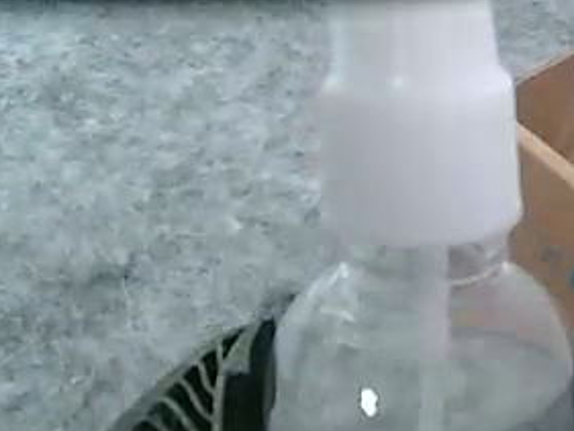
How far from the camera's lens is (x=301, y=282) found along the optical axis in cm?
26.8

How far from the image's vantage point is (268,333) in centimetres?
13.1

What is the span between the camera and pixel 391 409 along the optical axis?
112mm

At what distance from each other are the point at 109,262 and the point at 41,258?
18 mm

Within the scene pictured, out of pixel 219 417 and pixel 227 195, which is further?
pixel 227 195

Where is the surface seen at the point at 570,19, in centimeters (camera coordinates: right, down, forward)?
(12.3, -8.6, 38.6)

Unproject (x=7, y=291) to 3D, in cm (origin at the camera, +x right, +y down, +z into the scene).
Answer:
(-7.2, 1.9, 25.9)

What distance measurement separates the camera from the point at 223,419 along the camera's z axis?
114 millimetres

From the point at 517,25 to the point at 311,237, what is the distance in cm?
15.9

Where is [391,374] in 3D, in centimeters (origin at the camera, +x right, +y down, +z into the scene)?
(1.2, 1.9, 11.1)

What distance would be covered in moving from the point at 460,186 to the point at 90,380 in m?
0.163

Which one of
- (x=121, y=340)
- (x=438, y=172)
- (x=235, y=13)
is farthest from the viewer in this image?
(x=235, y=13)

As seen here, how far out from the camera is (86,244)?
272 mm

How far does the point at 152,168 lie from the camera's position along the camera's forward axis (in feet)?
0.967

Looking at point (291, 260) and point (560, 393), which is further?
point (291, 260)

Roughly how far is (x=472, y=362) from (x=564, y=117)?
19.6 centimetres

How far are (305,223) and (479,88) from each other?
19.0 cm

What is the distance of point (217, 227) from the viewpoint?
28.0cm

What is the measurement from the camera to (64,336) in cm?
25.0

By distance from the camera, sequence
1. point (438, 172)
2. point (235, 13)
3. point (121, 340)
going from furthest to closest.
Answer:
point (235, 13)
point (121, 340)
point (438, 172)

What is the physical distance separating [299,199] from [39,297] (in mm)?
80

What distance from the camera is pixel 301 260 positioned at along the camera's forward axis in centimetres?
27.3

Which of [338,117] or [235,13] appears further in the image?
[235,13]
